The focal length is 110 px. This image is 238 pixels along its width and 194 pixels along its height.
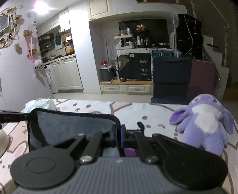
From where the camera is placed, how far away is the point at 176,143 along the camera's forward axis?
70 mm

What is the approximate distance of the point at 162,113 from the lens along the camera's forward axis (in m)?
0.397

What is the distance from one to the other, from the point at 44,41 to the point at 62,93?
172.6 centimetres

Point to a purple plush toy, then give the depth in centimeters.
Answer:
(205, 123), 22.5 centimeters

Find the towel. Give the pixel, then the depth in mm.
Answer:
[71,126], 179 mm

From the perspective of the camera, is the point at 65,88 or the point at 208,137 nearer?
the point at 208,137

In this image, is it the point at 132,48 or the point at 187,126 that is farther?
the point at 132,48

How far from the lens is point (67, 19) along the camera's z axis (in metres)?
1.626

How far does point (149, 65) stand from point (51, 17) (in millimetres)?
2501

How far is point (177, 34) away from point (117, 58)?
114.4 centimetres

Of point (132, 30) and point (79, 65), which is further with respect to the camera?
point (79, 65)

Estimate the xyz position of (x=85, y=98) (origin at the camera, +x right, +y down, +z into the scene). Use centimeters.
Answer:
(-71.5, -4.9, 224.6)

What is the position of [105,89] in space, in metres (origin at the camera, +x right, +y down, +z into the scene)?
(-0.288, -0.239, 2.249)

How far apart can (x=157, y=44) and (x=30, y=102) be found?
7.099 ft

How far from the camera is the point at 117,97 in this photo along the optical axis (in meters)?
2.132

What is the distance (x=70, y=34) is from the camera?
6.922ft

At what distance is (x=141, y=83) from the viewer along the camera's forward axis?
197.2 centimetres

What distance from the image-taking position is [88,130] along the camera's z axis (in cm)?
16.9

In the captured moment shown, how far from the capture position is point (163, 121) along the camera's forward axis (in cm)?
35.9
